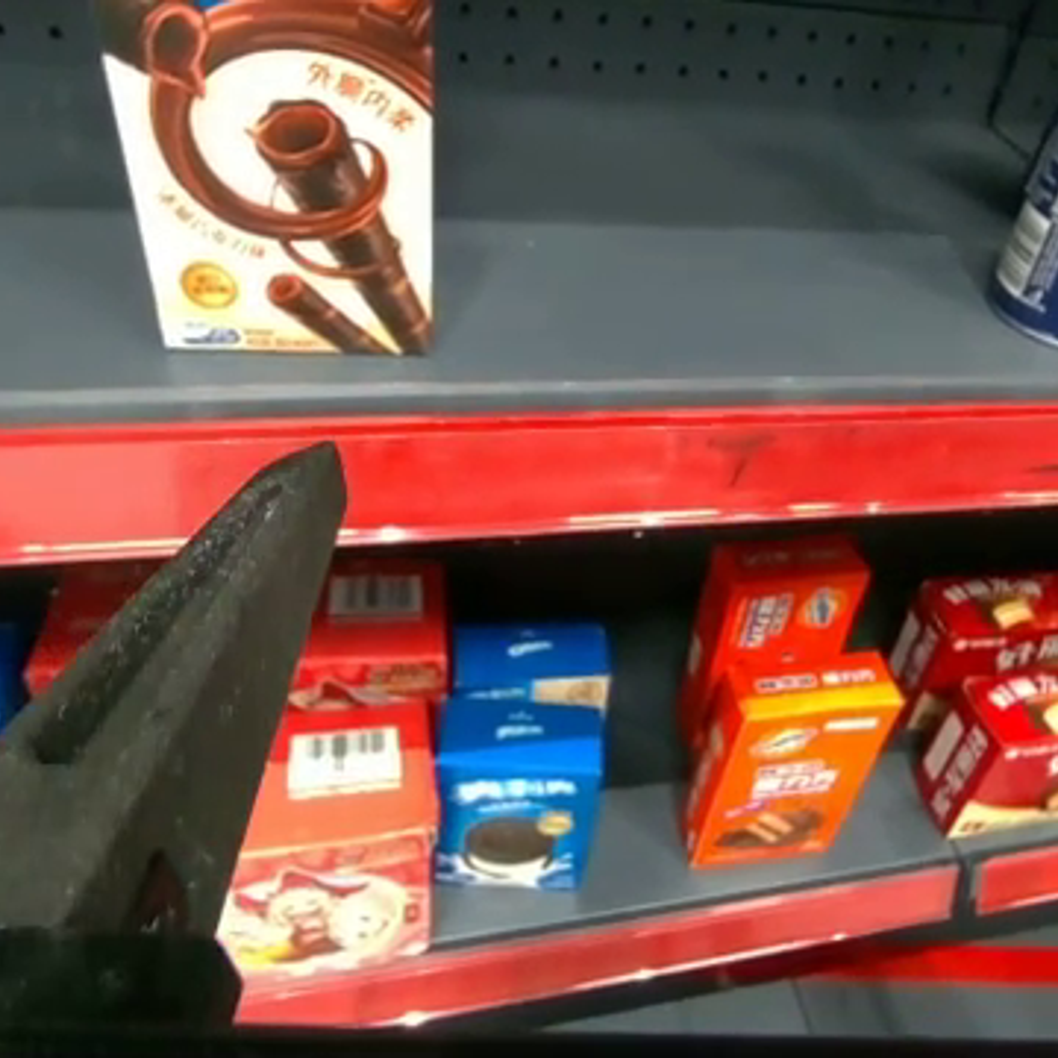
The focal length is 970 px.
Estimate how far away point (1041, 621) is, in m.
0.700
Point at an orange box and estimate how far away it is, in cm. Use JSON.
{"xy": [789, 736], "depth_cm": 57.9}
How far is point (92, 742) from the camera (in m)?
0.080
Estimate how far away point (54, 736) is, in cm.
8.0
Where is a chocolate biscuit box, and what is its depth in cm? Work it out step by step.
Position in the image: (274, 177)
Edge pixels: (127, 177), (433, 177)
Apparent span = 433 − 127 = 306 px
Real span ≈ 8.6 cm
Distance = focal length × real span / apparent span = 970 × 8.6 / 306 = 27.3 cm
